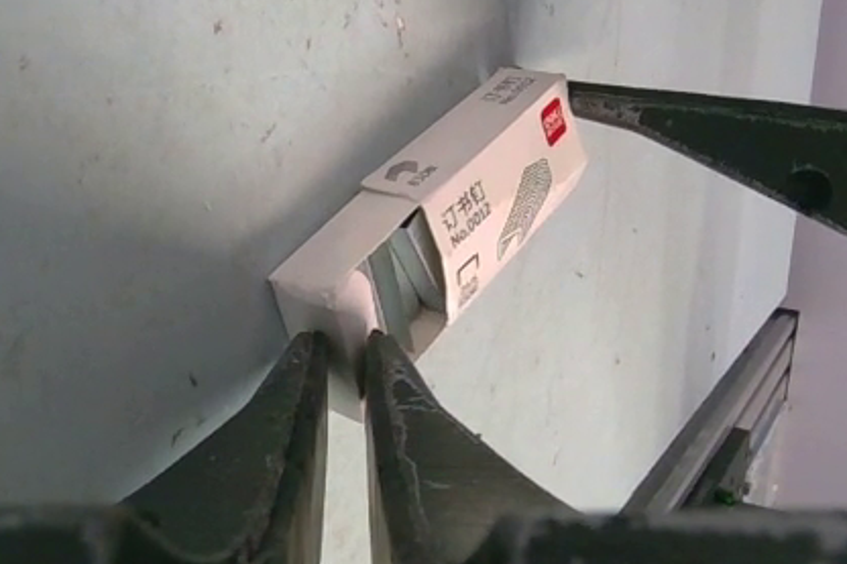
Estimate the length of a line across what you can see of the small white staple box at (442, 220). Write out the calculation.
Real size ≈ 3.1 cm
Edges: (386, 164), (496, 273)
Size in the image = √((496 - 386)² + (273 - 164)²) = 155 px
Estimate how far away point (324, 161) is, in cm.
15.6
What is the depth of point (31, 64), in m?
0.104
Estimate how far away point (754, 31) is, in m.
0.438
